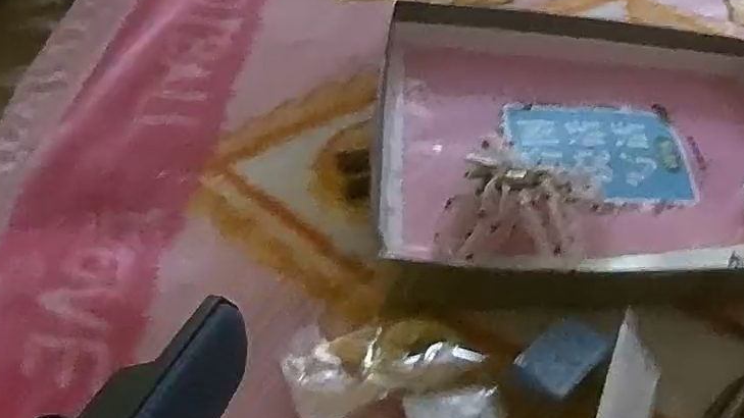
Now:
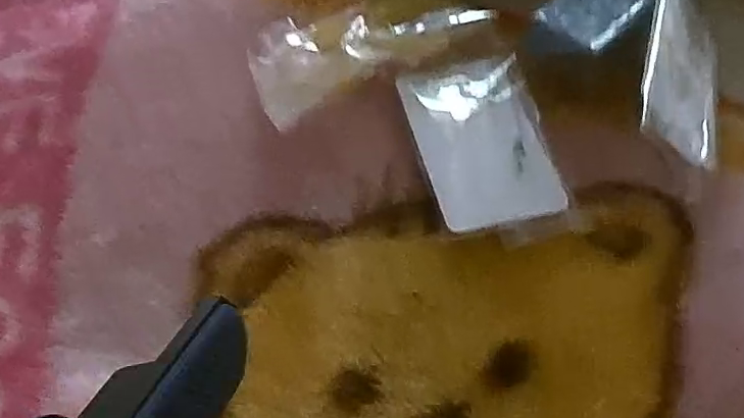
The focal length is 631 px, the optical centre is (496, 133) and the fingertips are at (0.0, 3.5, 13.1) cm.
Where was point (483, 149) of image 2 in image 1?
out of view
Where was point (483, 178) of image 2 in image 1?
out of view
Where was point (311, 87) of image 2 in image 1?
[336, 403]
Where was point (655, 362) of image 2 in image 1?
out of view
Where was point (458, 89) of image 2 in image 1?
[452, 413]
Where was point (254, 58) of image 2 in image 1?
[286, 361]
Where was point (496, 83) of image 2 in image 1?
[481, 411]
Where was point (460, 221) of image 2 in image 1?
out of view
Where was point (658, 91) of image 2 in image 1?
out of view
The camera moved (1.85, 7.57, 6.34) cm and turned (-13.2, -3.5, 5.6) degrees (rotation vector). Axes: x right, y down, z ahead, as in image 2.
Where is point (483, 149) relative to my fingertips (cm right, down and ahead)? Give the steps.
In image 1: out of view, so can't triangulate
Depth by eye ≈ 19.8 cm
Right of the camera = (x - centre x) · depth / focal length = (483 - 496) · 19.8 / 631 = -0.4 cm
Down from the camera = (y - centre y) · depth / focal length = (149 - 133) · 19.8 / 631 = 0.5 cm
Offset = (right, down, depth) - fingertips = (-0.4, 0.5, 19.8) - (0.0, 3.5, 13.1) = (-0.4, -3.0, 6.7) cm
If I closed now, would that point be between the fingertips? no
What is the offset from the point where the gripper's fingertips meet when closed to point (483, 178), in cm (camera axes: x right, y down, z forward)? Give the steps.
In image 1: out of view, so can't triangulate
Depth by eye ≈ 19.2 cm
Right of the camera = (x - centre x) · depth / focal length = (483 - 496) · 19.2 / 631 = -0.4 cm
Down from the camera = (y - centre y) · depth / focal length = (178 - 133) · 19.2 / 631 = 1.4 cm
Offset = (right, down, depth) - fingertips = (-0.4, 1.4, 19.2) - (0.0, 3.5, 13.1) = (-0.4, -2.1, 6.1) cm
If I closed now, would that point be between the fingertips? no
